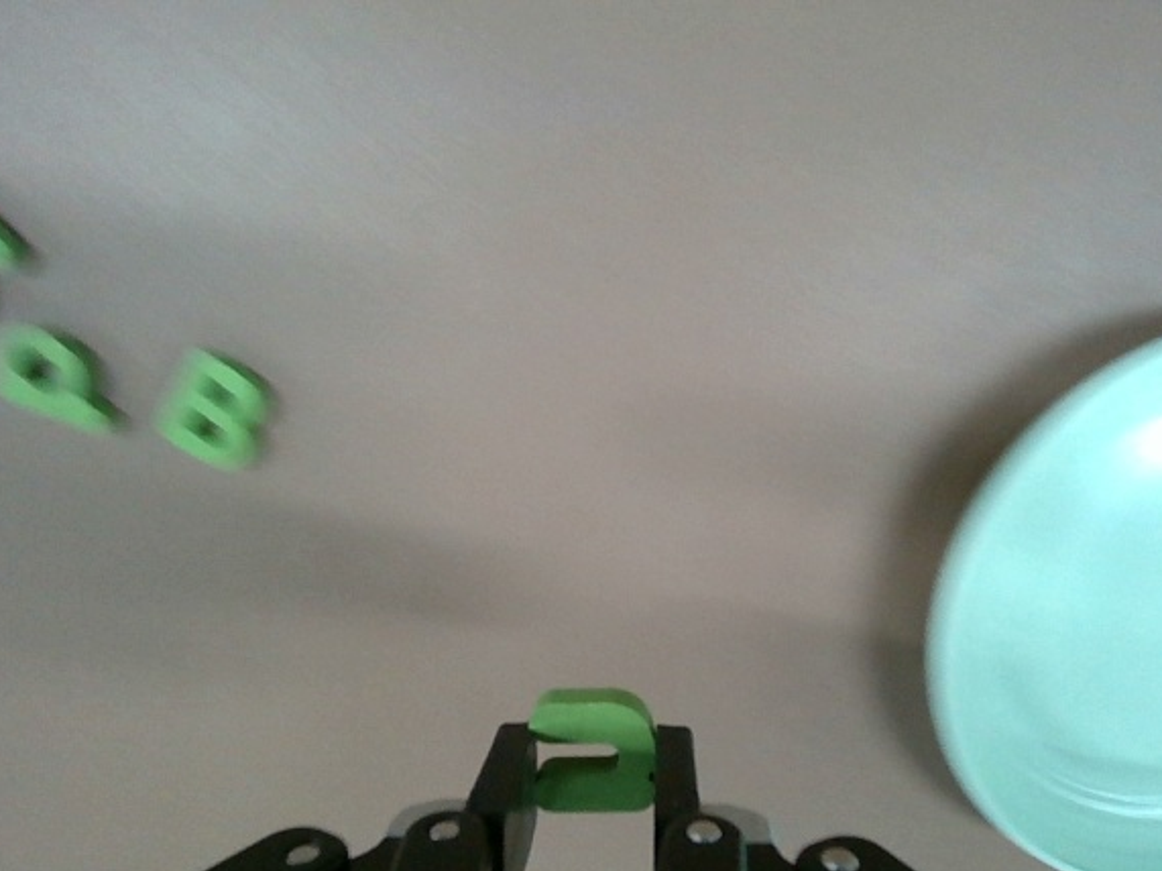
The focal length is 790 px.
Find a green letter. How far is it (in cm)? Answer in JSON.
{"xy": [214, 416], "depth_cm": 23.3}
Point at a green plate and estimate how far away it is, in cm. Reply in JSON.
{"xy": [1110, 631], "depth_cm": 26.3}
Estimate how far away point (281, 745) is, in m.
0.273
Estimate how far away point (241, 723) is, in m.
0.270
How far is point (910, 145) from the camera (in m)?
0.228
